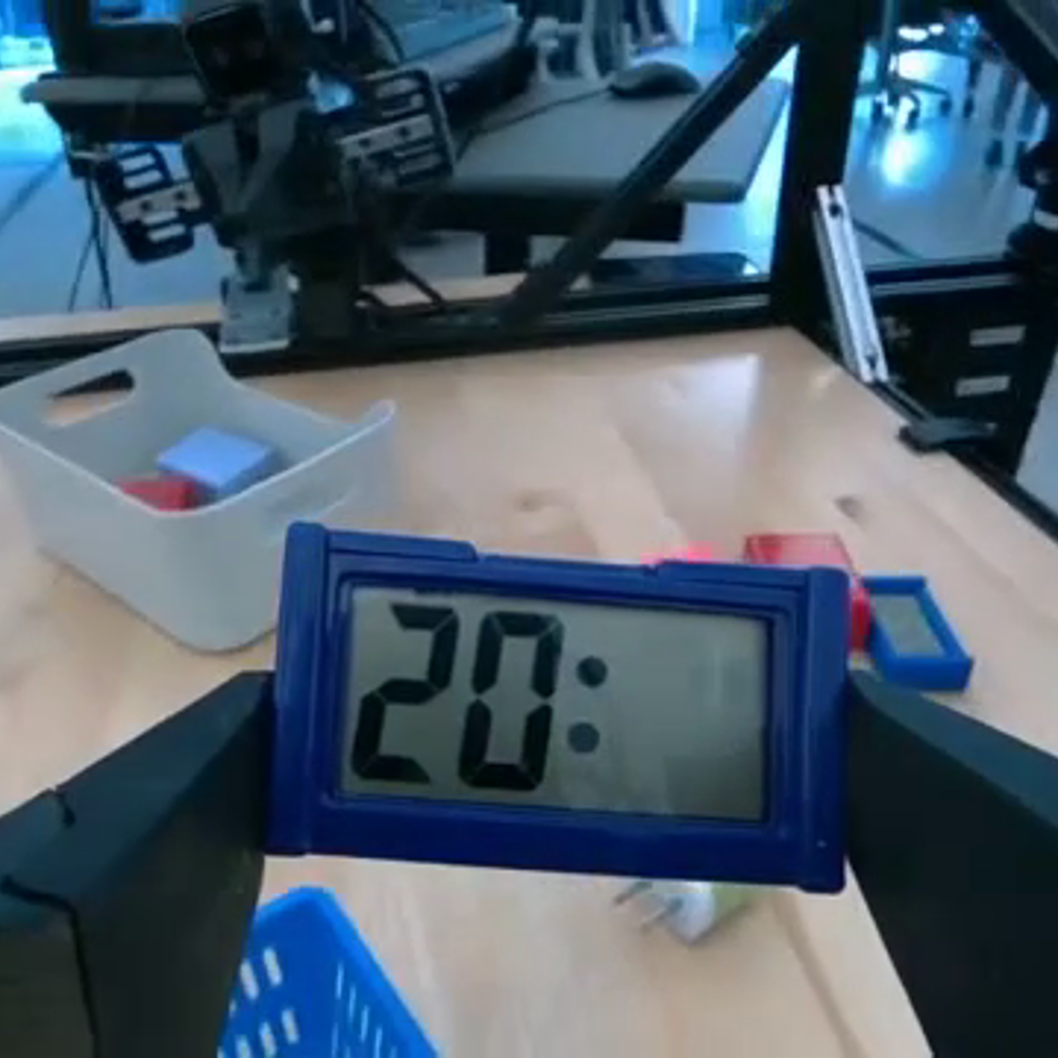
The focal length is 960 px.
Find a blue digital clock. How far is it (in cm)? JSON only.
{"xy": [556, 709], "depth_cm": 9.8}
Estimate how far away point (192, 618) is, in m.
0.422
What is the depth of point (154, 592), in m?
0.429
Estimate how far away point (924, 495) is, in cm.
53.7
